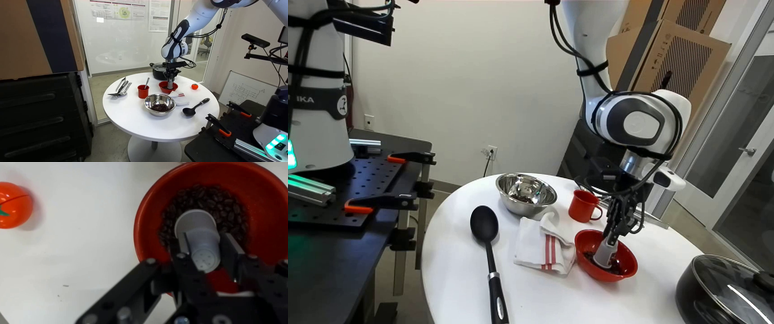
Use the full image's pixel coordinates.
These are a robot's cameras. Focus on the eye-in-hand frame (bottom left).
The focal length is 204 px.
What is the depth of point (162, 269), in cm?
12.1
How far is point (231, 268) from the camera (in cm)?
14.4
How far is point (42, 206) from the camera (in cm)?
28.1
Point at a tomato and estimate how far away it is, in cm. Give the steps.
Location: (10, 205)
Edges: (10, 183), (10, 228)
Size in the image = 228 − 183 = 45 px
Real size ≈ 5.6 cm
Depth = focal length × real size / size in the image = 204 × 5.6 / 45 = 25.4 cm
